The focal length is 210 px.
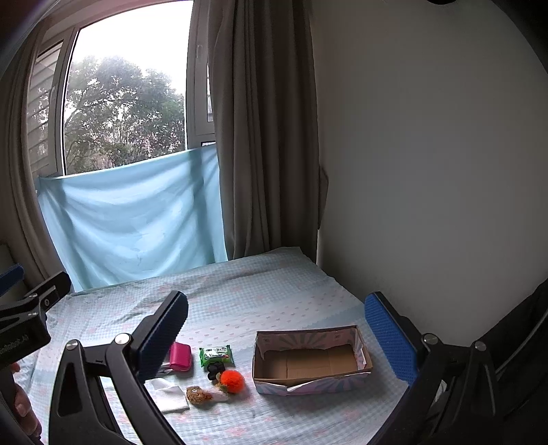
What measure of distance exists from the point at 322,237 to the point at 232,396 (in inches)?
38.82

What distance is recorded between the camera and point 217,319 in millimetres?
721

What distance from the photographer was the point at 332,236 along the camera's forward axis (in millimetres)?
1131

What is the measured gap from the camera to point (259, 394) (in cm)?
45.3

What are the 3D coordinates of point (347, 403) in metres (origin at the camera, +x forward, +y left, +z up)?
(0.396, -0.200, -0.462)

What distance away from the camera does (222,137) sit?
89.2 centimetres

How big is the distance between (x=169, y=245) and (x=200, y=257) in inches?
8.28

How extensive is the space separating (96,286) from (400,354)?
1.47 m

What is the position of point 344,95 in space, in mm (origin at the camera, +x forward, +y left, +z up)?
(751, -320, 608)

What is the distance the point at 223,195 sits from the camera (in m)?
1.04

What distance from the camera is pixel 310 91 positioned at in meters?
0.87

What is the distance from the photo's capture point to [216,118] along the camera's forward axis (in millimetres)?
863

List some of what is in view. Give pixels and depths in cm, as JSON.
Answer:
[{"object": "green tissue pack", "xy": [216, 354], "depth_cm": 54.9}, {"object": "orange pompom", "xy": [232, 380], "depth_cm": 45.4}, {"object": "white folded cloth", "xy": [170, 398], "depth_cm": 40.7}, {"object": "brown plush", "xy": [198, 394], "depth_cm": 41.1}, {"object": "empty open cardboard box", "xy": [310, 359], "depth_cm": 54.9}, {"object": "pink pouch", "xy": [181, 356], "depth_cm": 52.2}]

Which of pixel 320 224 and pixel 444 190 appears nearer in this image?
pixel 444 190

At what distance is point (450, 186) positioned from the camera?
0.44m

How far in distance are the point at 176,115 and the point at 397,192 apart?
1127 mm

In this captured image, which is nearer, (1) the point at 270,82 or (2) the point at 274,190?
(1) the point at 270,82

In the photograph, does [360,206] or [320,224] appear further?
[320,224]
